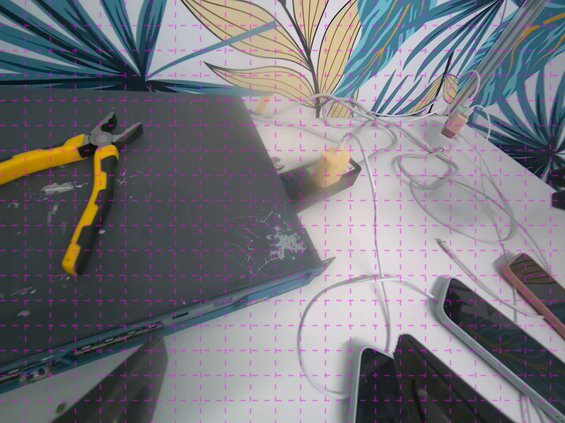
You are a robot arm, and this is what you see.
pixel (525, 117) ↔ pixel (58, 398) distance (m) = 1.02
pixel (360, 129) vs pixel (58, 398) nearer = pixel (58, 398)
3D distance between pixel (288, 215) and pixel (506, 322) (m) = 0.29
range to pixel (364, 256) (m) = 0.32
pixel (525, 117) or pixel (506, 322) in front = pixel (506, 322)
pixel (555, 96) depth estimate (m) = 0.59
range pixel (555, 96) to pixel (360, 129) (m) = 0.52
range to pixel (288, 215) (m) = 0.26
